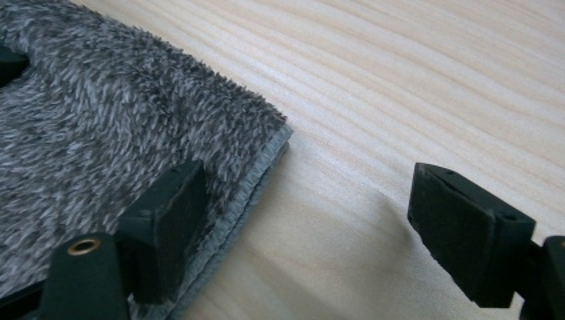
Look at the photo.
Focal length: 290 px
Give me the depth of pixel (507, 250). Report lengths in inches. Roughly 2.4 in
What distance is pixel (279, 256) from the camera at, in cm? Roughly 10.6 cm
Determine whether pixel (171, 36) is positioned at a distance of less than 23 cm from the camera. Yep
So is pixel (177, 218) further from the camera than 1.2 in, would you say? Yep
